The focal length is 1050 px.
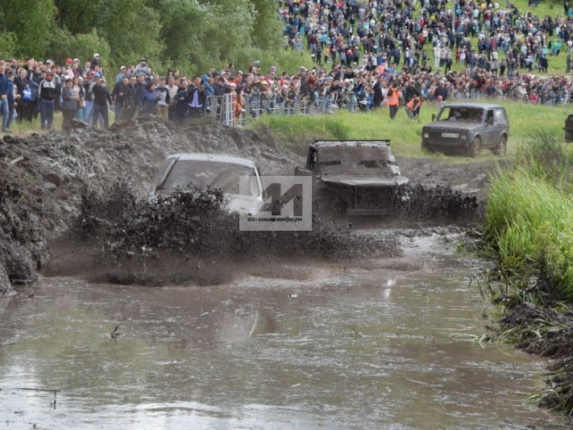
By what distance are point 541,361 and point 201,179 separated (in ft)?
23.4

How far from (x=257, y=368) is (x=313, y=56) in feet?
183

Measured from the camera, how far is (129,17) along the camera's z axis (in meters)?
48.1

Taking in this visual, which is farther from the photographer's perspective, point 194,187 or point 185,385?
point 194,187

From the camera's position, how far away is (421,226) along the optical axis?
2185cm

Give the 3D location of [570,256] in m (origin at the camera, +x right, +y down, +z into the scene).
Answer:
(4.02, 0.58, 14.88)

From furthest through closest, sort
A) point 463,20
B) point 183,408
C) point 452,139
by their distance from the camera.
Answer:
point 463,20 → point 452,139 → point 183,408

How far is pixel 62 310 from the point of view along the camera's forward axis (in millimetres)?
13118

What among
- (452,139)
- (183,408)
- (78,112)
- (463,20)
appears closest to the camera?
(183,408)

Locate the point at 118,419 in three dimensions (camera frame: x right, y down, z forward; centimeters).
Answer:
(-139, 168, 862)

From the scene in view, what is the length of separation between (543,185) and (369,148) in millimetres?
3639

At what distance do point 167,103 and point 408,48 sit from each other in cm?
3840

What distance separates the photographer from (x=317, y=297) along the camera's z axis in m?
14.5

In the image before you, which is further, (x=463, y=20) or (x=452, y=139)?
(x=463, y=20)

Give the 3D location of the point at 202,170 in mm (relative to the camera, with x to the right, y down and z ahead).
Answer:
(-1371, -725, 17089)

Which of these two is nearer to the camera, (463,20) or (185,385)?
(185,385)

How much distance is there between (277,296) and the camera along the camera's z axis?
14.5 meters

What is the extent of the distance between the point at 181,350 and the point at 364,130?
2692 centimetres

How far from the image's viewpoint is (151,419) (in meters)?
8.68

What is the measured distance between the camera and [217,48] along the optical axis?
5444 centimetres

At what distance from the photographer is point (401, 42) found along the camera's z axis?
70.0m

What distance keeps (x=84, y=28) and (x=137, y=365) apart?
39.3 metres

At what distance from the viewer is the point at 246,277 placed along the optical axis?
51.7 ft
